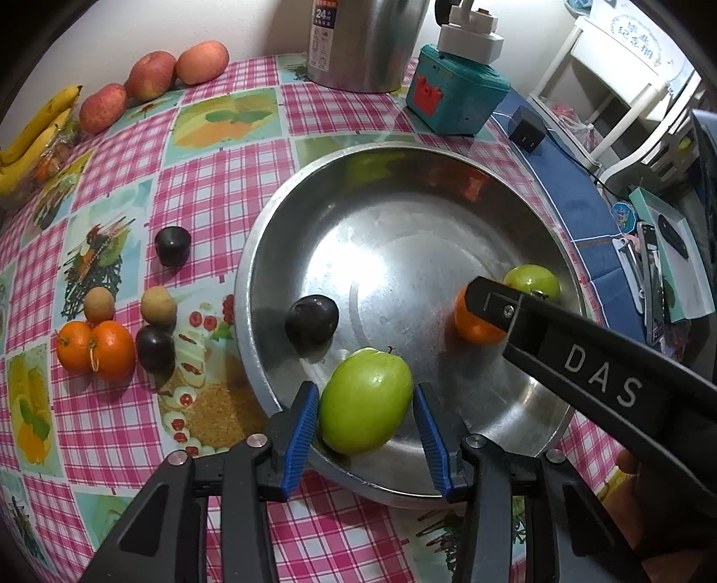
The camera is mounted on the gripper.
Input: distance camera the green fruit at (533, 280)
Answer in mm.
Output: 159 millimeters or so.
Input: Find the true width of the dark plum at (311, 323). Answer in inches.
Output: The dark plum at (311, 323): about 1 inch.
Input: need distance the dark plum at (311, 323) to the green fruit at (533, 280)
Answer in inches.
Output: About 6 inches, straight-line.
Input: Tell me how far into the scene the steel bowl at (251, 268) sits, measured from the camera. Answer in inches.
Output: Somewhere near 5 inches.
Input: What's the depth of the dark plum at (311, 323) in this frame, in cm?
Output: Maybe 14 centimeters.
